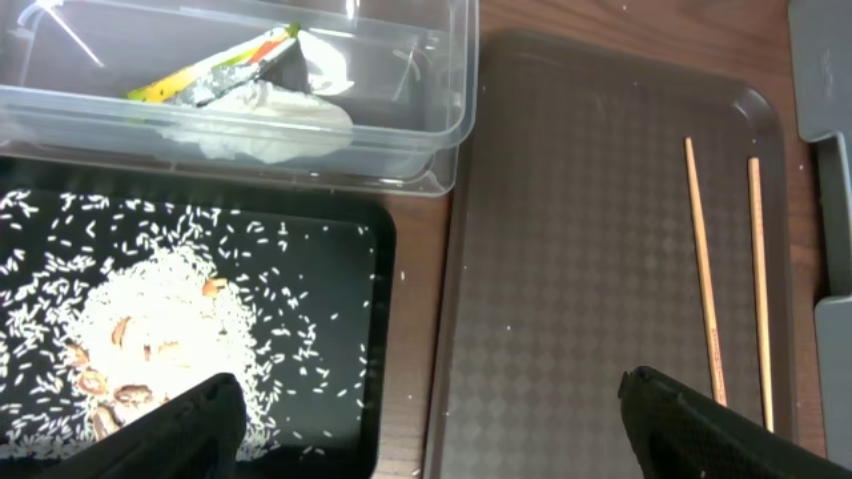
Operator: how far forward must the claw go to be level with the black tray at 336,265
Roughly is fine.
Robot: Roughly 20 cm
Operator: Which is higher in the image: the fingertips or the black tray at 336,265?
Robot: The black tray at 336,265
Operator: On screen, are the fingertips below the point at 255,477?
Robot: No
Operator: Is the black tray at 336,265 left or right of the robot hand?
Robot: Left
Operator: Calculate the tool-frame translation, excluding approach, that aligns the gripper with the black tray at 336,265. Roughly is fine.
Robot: Left by 7 cm; down by 8 cm
